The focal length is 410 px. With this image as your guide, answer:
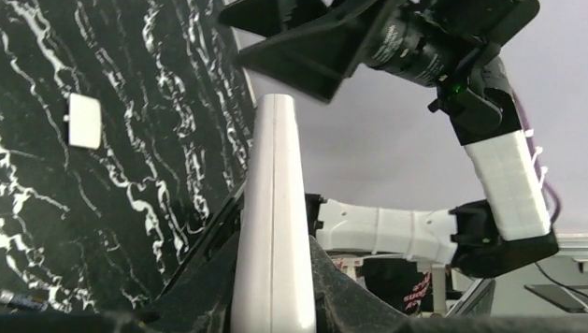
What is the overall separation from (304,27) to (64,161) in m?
0.246

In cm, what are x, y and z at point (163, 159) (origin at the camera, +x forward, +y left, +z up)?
(50.1, 16.4, 0.9)

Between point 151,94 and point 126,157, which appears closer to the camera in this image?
point 126,157

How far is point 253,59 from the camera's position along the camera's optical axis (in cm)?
29.7

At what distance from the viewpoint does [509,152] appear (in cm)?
42.8

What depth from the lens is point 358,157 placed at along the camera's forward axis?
0.866 meters

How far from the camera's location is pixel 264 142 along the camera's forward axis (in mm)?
132

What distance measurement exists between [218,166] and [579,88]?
61.2cm

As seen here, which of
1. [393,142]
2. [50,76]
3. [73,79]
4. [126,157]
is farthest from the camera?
[393,142]

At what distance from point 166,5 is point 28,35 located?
23.1 cm

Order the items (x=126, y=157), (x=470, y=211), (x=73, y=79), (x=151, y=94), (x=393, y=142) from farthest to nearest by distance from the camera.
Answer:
(x=393, y=142), (x=470, y=211), (x=151, y=94), (x=126, y=157), (x=73, y=79)

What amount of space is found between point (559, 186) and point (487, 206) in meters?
0.345

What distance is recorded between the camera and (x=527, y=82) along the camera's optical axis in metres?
0.706

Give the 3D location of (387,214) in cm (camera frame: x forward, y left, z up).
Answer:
(58.6, -13.5, -7.0)

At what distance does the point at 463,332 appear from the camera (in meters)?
0.033

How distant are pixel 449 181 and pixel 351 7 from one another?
2.087 ft

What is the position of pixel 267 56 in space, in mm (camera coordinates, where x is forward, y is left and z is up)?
(298, 19, 80)

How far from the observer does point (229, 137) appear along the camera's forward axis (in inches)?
26.75

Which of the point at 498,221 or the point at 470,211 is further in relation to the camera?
the point at 470,211

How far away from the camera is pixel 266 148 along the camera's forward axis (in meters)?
0.128

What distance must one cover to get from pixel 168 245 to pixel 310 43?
319 millimetres

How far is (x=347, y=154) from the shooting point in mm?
870

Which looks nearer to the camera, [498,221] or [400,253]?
[498,221]
